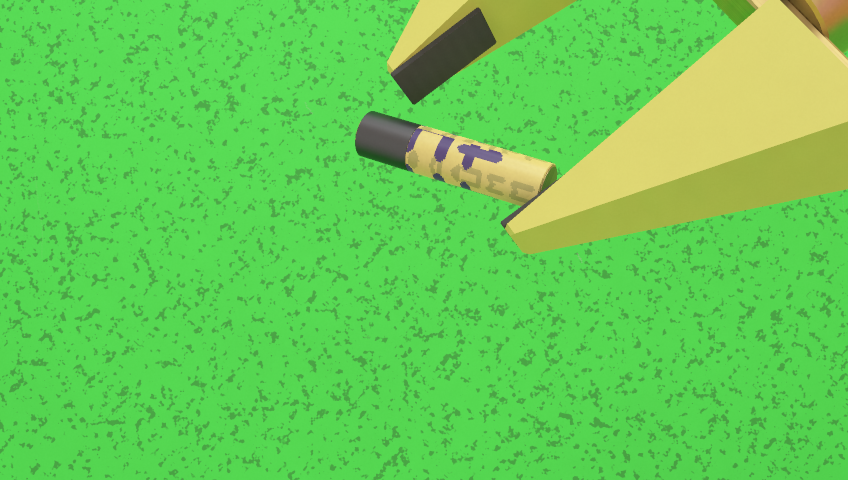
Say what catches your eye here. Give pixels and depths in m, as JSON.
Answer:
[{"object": "battery", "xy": [453, 158], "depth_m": 0.217}]

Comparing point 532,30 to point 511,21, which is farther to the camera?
point 532,30

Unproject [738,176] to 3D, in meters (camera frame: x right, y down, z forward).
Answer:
(0.060, -0.012, 0.197)

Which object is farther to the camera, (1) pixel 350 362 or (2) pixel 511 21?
(1) pixel 350 362

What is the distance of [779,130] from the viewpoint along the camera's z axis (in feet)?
0.609

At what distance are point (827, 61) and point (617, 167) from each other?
0.042 meters

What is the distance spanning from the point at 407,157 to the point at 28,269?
0.258m

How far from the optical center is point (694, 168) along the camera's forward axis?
0.191 m

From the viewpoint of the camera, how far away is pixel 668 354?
419 mm

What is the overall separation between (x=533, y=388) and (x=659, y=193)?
22.9 cm

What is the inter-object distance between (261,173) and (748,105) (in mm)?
271

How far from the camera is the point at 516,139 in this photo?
0.430 meters

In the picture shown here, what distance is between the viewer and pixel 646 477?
413mm

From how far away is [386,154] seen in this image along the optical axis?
0.734 feet

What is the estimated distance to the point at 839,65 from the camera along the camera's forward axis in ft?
0.600

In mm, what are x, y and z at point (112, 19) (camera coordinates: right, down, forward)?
(-132, -93, 436)

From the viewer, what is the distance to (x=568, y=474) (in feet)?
1.355

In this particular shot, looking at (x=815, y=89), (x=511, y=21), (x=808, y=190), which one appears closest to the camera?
(x=815, y=89)
